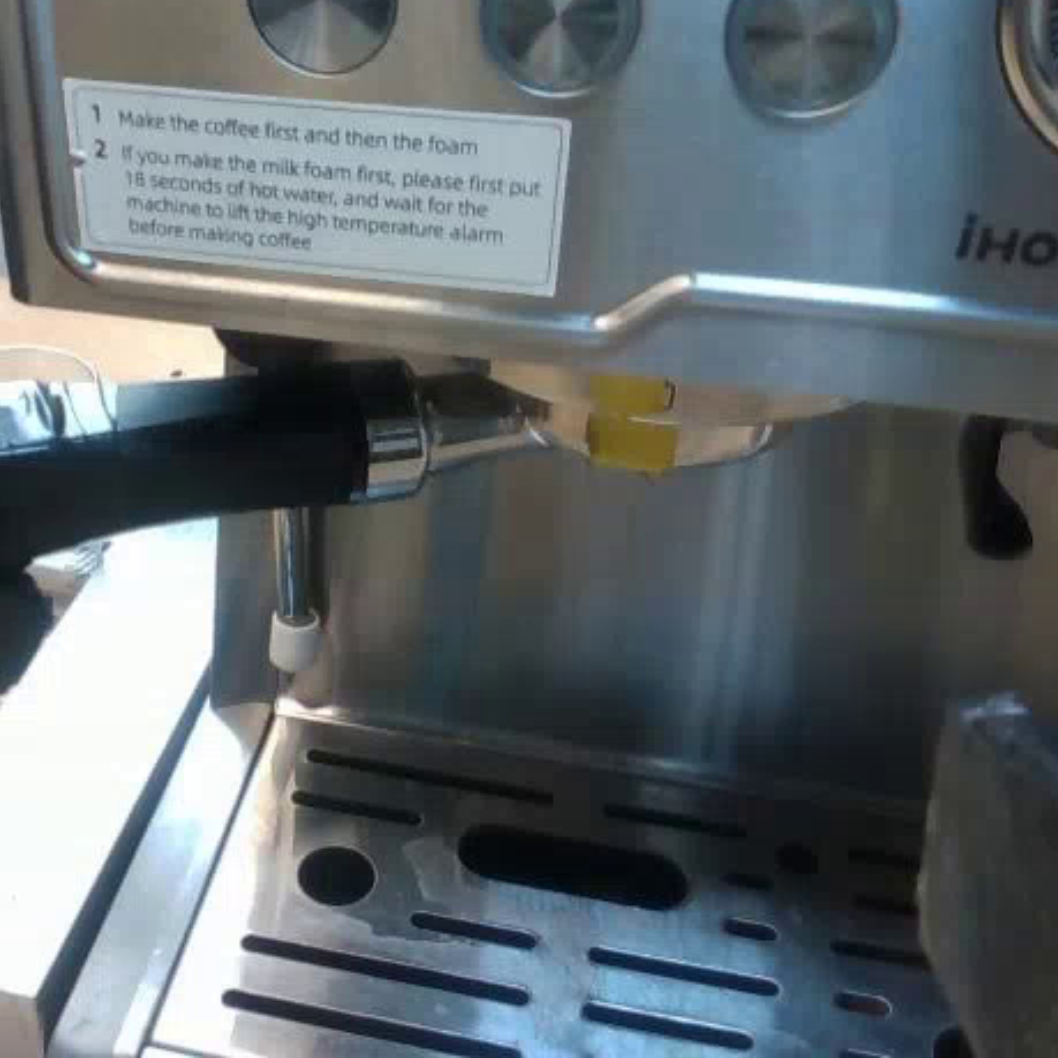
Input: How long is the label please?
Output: approx. 6.9 cm
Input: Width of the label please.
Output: approx. 2.4 cm
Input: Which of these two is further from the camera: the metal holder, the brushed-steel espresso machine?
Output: the metal holder
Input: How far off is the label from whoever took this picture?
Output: approx. 19.4 cm
